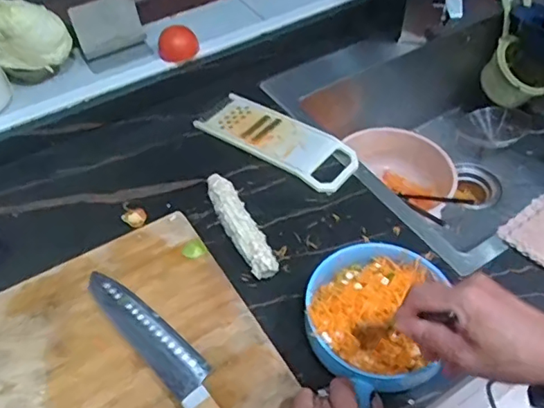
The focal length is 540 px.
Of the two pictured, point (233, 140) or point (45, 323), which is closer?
point (45, 323)

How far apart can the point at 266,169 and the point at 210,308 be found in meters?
0.231

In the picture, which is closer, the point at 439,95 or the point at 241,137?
the point at 241,137

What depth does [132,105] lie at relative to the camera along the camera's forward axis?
78.4 centimetres

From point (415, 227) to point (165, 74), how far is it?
0.433 metres

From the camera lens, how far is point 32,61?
75.5 centimetres

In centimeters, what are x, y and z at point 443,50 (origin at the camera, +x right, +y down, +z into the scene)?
(33.8, -30.4, 106.0)

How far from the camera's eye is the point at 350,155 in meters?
0.744

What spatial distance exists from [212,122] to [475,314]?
511 mm

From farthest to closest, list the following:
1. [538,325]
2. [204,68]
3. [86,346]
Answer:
1. [204,68]
2. [86,346]
3. [538,325]

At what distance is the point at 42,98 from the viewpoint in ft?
2.545

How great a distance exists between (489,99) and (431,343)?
0.800 m

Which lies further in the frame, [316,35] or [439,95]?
[439,95]

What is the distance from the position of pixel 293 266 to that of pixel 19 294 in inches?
11.98

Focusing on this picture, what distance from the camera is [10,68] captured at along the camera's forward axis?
760mm

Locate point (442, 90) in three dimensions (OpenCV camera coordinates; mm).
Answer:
(364, -243, 1146)

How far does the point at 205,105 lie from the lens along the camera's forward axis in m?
0.826

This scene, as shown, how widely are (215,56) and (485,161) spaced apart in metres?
0.538

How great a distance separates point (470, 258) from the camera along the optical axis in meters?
0.638

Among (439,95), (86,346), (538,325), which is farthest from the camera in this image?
(439,95)

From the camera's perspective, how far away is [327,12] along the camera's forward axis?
900 mm

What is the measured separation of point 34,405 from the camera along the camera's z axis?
510 mm

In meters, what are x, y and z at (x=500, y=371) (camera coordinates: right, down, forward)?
(0.160, 0.118, 0.378)
